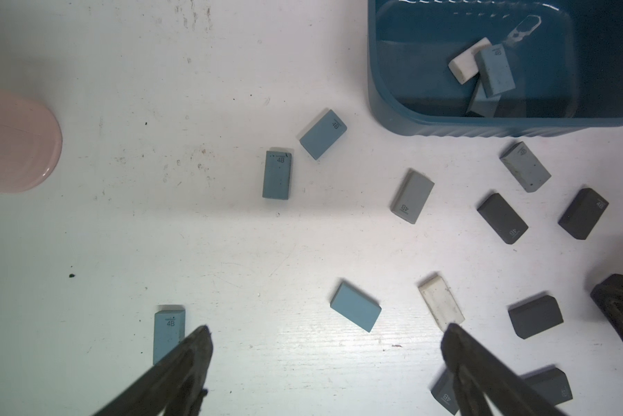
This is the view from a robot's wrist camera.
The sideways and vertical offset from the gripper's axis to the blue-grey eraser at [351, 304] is 2.2 centimeters right and 9.4 centimeters down.
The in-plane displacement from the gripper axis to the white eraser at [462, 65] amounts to 13.6 centimeters right and 9.9 centimeters up.
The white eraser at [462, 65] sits 23.6 centimeters from the camera.
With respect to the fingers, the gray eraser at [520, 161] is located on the right.
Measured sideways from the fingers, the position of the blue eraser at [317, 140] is 1.2 centimeters left.
